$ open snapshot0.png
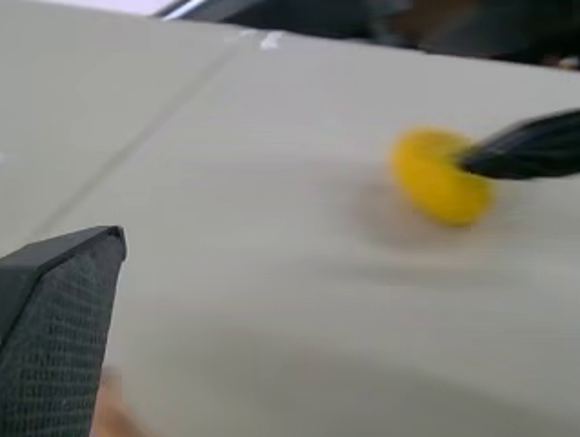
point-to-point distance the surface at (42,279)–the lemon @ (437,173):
34cm
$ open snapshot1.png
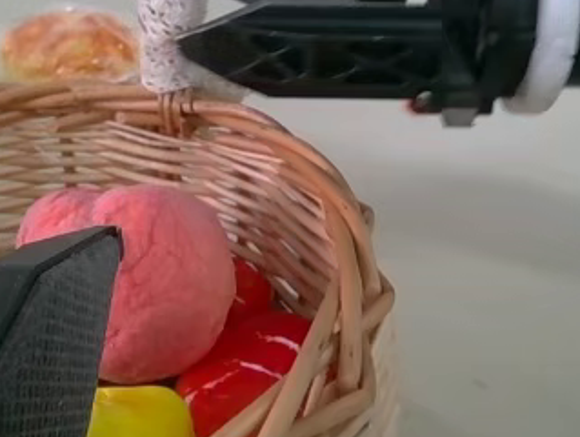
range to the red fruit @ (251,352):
22cm
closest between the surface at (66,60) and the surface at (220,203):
The surface at (220,203)
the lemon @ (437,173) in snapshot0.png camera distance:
40cm
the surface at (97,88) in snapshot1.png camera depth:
26cm
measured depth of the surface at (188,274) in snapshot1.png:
21cm
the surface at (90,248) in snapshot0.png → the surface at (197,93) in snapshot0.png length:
50cm
